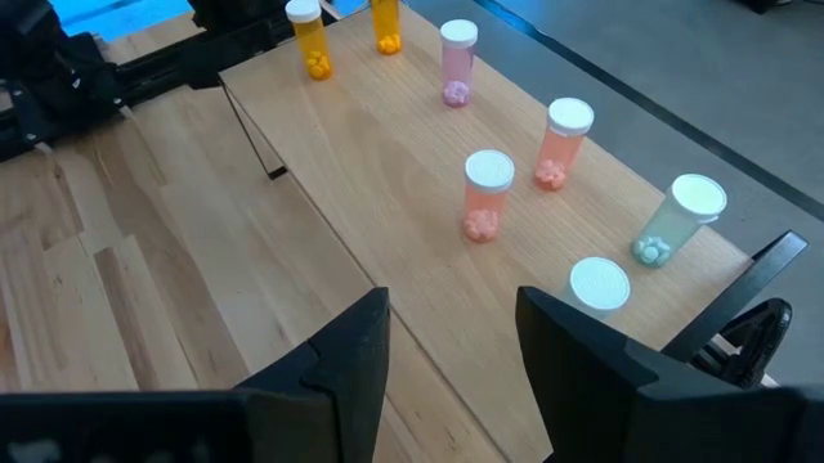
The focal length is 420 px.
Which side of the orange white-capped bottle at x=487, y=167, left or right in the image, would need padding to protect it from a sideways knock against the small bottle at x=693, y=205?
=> right
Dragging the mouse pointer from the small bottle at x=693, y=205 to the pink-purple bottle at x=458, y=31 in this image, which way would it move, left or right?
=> left
